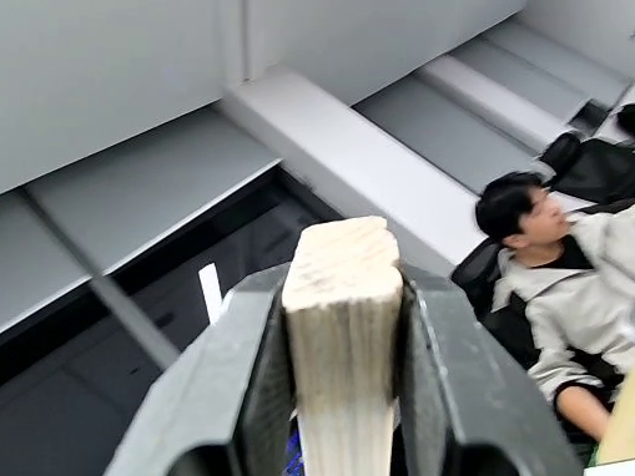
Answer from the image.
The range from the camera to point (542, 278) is 1.027 m.
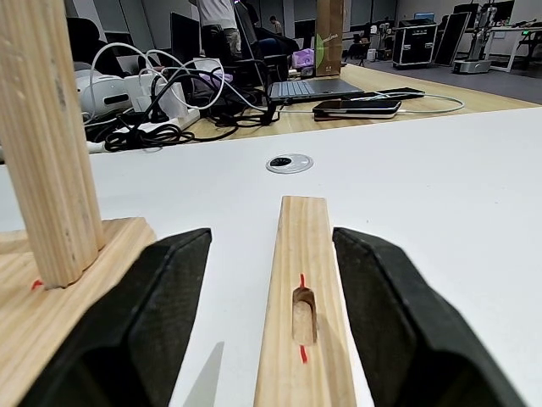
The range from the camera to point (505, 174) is 0.247 m.
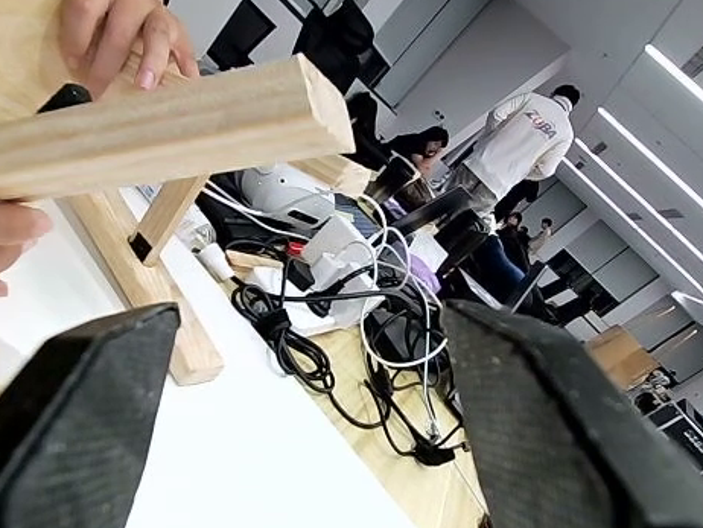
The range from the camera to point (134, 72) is 0.314 m.
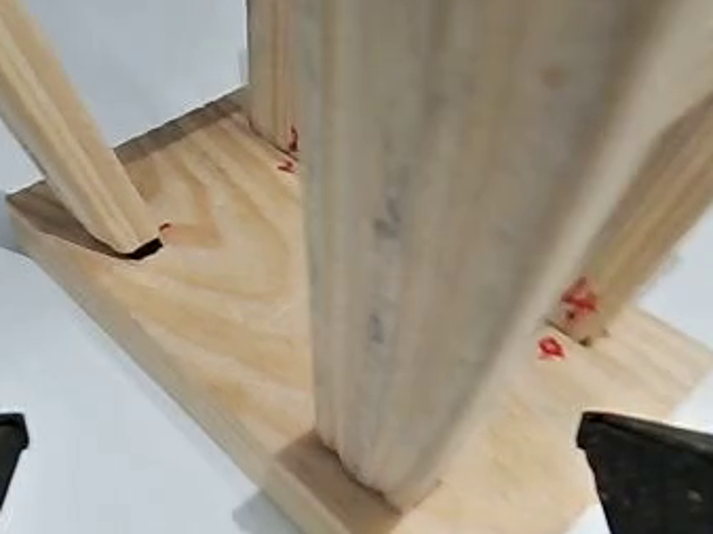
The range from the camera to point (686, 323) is 0.268 m.
